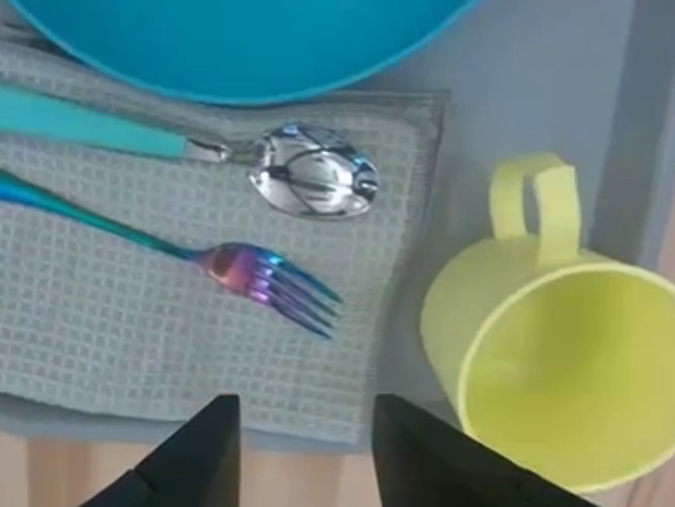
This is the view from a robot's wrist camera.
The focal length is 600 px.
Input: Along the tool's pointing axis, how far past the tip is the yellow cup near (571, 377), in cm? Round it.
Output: approx. 12 centimeters
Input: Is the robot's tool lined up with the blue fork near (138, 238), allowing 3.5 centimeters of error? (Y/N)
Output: N
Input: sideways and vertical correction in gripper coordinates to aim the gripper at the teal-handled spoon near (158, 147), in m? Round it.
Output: 0.05 meters to the left, 0.03 meters up
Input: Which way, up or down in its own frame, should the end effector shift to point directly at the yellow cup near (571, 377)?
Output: down
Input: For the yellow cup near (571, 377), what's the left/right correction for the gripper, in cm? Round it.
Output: 12 centimeters to the right
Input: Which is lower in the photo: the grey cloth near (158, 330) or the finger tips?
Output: the finger tips
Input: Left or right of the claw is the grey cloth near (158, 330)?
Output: left
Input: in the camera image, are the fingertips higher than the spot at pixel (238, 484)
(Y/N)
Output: Y
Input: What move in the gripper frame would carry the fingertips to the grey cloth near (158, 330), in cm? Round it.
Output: 5 centimeters to the left, 5 centimeters down, 17 centimeters forward
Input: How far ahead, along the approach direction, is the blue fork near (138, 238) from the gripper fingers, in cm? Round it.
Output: approx. 17 centimeters
